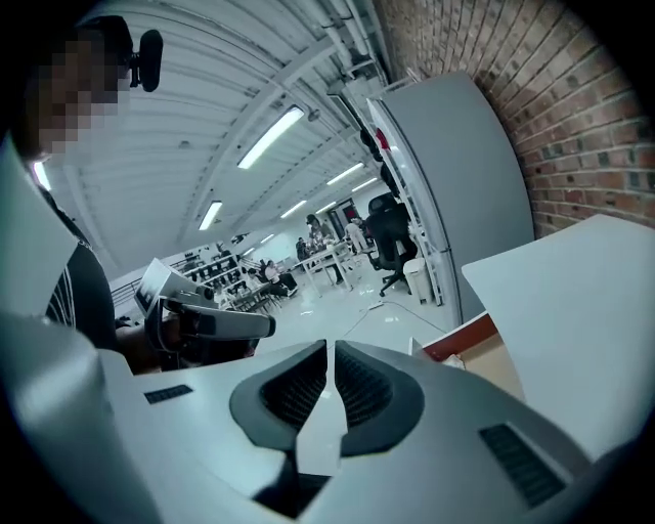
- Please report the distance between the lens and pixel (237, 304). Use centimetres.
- approx. 318.8 centimetres
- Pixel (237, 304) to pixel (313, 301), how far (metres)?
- approx. 1.808 metres
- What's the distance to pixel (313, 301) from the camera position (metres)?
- approx. 3.009 metres
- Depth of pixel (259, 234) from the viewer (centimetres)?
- approx. 414.0 centimetres
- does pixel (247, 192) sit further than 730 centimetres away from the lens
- no
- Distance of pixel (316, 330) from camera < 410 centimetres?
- yes
